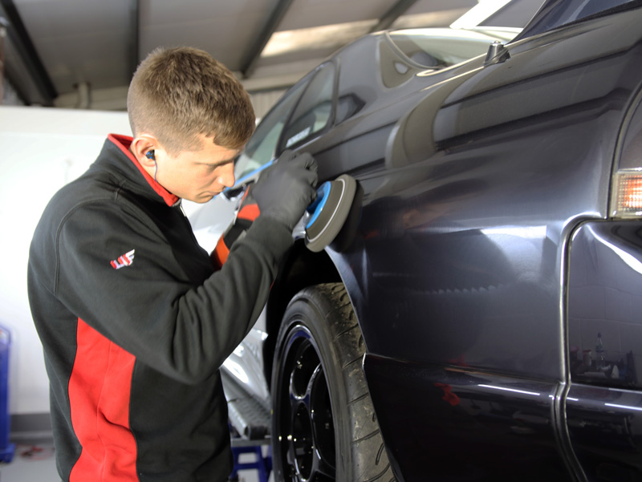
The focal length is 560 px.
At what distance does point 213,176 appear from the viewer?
1.17 m

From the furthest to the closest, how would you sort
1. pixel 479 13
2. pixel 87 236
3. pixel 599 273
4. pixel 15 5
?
pixel 15 5, pixel 479 13, pixel 87 236, pixel 599 273

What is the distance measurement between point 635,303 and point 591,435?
0.19m

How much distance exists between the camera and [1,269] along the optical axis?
3.61 meters

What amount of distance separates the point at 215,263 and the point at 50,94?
31.1 ft

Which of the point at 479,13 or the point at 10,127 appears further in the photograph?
the point at 10,127

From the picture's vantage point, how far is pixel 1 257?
11.9ft

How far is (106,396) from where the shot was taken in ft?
3.72

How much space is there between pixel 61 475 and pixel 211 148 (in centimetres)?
82

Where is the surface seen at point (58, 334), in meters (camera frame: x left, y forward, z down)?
(0.54, 1.16, 0.19)

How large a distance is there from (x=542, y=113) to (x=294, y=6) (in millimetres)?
7420

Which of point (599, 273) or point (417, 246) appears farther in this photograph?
point (417, 246)

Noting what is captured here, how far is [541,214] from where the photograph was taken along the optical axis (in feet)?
2.63

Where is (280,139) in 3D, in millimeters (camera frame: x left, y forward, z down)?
(160, 2203, -401)

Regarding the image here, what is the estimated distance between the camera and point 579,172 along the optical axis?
2.51 ft

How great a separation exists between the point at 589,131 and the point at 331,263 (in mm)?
951

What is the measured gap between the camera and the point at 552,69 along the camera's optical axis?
0.87 meters

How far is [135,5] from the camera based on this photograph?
654cm

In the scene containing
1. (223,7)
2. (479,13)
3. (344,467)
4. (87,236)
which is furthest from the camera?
(223,7)

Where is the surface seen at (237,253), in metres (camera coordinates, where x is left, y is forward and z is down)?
(0.16, 1.07, 0.02)

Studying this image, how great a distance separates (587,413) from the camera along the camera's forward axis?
744 mm

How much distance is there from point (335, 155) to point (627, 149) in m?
0.78

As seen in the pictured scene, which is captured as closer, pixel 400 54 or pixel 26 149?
pixel 400 54
